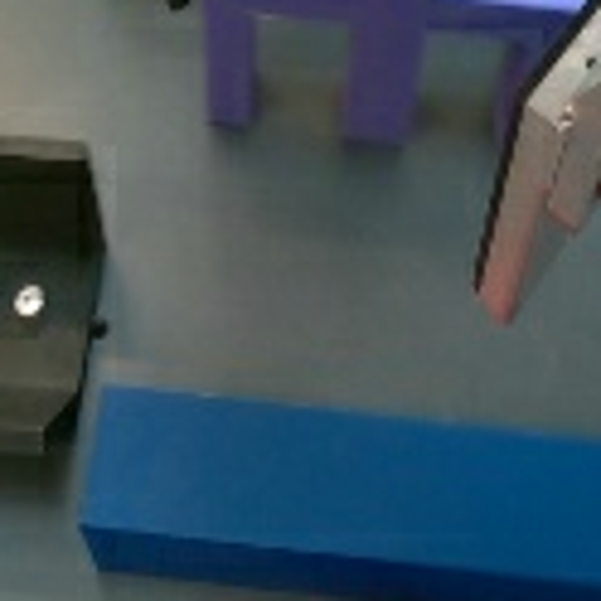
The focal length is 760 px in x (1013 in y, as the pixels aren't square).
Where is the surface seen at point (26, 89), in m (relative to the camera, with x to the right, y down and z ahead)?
(-0.129, -0.075, 0.352)

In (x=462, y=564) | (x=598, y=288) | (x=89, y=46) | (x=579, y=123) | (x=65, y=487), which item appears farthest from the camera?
(x=89, y=46)

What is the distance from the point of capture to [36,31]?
367mm

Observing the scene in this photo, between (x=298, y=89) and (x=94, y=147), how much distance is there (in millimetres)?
97

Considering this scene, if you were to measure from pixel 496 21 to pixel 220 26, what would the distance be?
0.369 feet

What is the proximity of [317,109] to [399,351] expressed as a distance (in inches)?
4.02

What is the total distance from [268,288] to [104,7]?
0.490ft

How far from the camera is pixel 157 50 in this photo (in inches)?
14.42

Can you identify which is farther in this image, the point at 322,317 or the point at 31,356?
the point at 322,317

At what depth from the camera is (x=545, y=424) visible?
299 millimetres

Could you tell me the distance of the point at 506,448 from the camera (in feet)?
0.834

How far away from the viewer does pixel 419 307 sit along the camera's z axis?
316mm

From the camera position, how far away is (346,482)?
24.6 cm

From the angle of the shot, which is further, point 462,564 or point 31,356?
point 31,356

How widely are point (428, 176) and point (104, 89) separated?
0.509 feet

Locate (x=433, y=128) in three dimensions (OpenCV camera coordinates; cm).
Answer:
(6.3, -6.1, 35.6)

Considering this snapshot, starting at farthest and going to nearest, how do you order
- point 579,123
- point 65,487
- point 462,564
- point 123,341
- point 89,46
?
point 89,46 > point 123,341 > point 65,487 > point 462,564 > point 579,123

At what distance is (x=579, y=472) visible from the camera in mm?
252

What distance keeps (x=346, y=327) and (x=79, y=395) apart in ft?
0.350

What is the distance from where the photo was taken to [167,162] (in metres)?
0.339

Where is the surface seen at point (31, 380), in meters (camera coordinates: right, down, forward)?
(-0.102, 0.023, 0.287)

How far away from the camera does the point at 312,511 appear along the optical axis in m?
0.242

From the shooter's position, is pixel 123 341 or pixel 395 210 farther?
pixel 395 210
